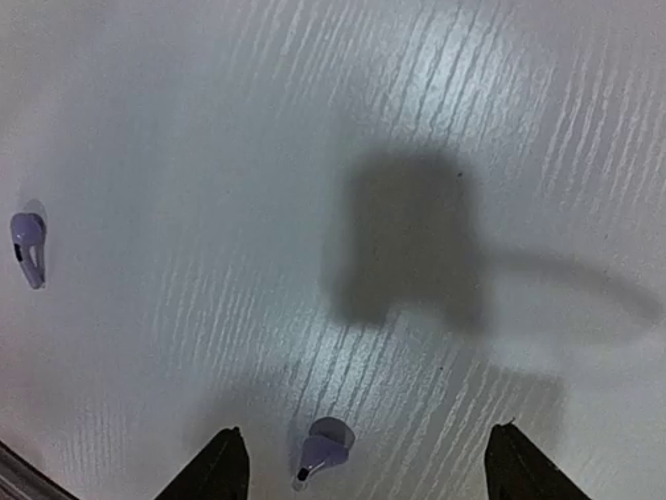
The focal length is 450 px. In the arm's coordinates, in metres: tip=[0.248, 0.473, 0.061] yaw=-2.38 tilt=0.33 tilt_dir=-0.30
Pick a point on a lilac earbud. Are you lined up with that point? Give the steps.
Lilac earbud: at (25, 224)
Spot straight below the gripper: (390, 359)
Error right in the image ≈ -0.145 m
Error up in the image ≈ 0.047 m
Image right, in the arm's axes = (cos(yaw), sin(yaw)) = (cos(-2.38), sin(-2.38)) = (-0.724, -0.690)
Image up, in the arm's axes = (-sin(yaw), cos(yaw)) = (0.690, -0.724)
Move = error right · image right + error up · image up = -0.145 · (-0.724, -0.690) + 0.047 · (0.690, -0.724) = (0.137, 0.066) m
New position = tip + move = (0.248, 0.473) + (0.137, 0.066) = (0.385, 0.539) m
Length of the move = √(0.137² + 0.066²) = 0.152 m
Lined up (within 0.02 m)? 0.152 ≥ 0.02, so no
